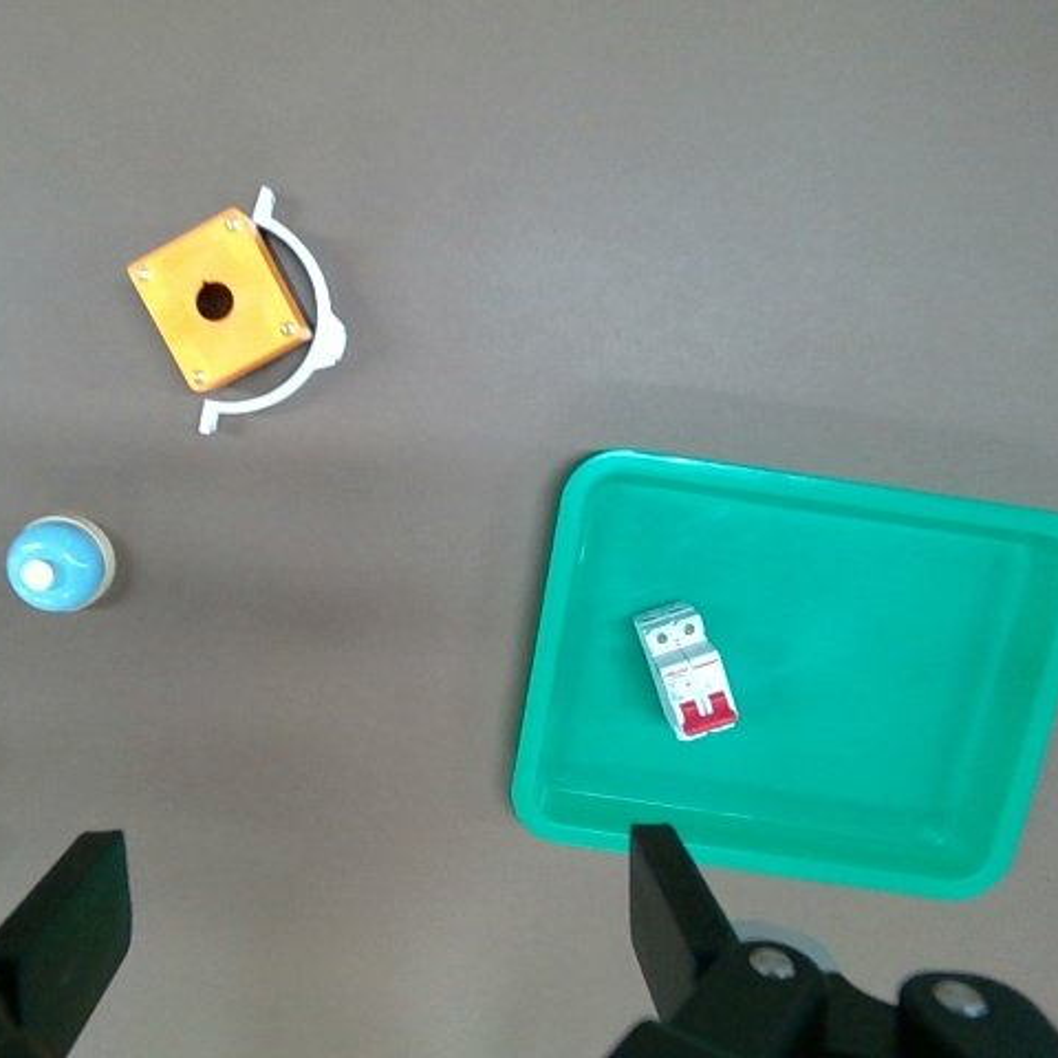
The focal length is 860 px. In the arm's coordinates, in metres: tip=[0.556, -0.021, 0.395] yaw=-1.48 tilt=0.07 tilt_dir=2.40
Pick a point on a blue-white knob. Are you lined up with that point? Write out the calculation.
Blue-white knob: pixel (60, 556)
Where the gripper would land: (444, 525)
Error right in the image ≈ -0.236 m
Error up in the image ≈ -0.013 m
Image right, in the arm's axes = (cos(yaw), sin(yaw)) = (cos(-1.48), sin(-1.48)) = (0.091, -0.996)
Image up, in the arm's axes = (-sin(yaw), cos(yaw)) = (0.996, 0.091)
Move = error right × image right + error up × image up = -0.236 × (0.091, -0.996) + (-0.013) × (0.996, 0.091) = (-0.034, 0.234) m
New position = tip + move = (0.556, -0.021) + (-0.034, 0.234) = (0.522, 0.213) m
Length of the move = √((-0.034)² + 0.234²) = 0.236 m
Lined up (within 0.02 m)? 0.236 ≥ 0.02, so no
